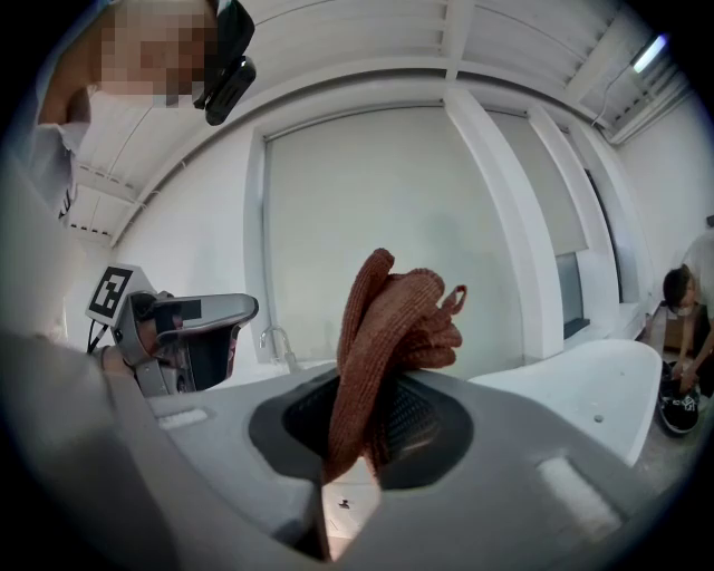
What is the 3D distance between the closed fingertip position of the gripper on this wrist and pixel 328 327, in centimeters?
86.8

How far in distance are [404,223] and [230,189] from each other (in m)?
1.221

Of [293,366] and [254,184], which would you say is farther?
[254,184]

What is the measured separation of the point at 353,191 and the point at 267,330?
3.016 ft

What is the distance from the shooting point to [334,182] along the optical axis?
3.305 feet

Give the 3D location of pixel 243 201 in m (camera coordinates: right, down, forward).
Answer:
(-0.747, -0.521, 0.903)

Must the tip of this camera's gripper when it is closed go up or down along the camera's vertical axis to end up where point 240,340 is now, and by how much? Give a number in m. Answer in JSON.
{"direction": "down", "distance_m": 0.294}

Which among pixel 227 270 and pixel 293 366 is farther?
pixel 227 270

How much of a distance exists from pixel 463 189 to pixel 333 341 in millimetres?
1252

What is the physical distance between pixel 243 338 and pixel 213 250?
0.626 meters

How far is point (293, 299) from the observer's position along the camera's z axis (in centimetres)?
97.3

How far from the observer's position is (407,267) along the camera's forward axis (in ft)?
2.977

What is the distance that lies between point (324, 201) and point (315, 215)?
112 millimetres

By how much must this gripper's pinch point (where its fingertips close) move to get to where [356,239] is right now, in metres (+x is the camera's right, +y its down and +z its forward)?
(-0.009, -0.299, 0.849)

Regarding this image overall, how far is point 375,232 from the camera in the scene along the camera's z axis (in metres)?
0.945

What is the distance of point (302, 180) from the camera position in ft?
3.413

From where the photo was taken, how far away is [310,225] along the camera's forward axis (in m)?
1.000

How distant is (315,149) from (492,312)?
1.638 metres

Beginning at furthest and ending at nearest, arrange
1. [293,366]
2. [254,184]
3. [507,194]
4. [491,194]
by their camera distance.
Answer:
1. [254,184]
2. [491,194]
3. [507,194]
4. [293,366]

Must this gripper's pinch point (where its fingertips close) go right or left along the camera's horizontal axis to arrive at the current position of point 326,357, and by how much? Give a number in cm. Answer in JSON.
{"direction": "left", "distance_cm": 18.4}

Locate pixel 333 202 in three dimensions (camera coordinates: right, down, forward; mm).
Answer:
(-165, -500, 995)

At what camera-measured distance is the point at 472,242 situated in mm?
875

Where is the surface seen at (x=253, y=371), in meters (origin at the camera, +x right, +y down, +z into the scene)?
(-0.578, 0.497, 0.770)

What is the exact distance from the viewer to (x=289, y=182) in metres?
1.054

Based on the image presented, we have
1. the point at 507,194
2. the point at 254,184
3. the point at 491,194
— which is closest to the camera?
the point at 507,194

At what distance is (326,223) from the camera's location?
987 millimetres
